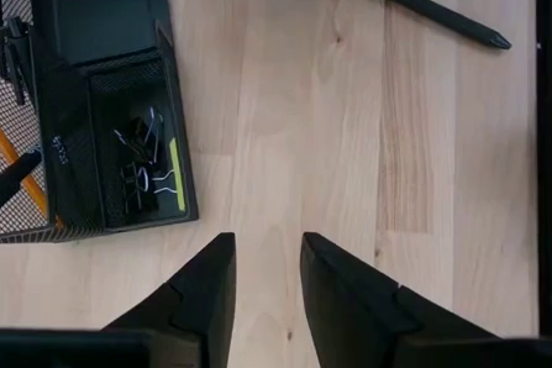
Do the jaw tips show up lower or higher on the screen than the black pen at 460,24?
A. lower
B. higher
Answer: A
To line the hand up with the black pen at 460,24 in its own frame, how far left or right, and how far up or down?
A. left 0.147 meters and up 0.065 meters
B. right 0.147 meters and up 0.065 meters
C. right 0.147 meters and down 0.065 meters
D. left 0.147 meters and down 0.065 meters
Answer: B
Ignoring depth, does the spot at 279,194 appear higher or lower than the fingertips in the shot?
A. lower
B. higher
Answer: B
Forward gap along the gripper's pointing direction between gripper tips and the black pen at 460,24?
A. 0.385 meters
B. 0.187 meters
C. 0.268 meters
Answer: B
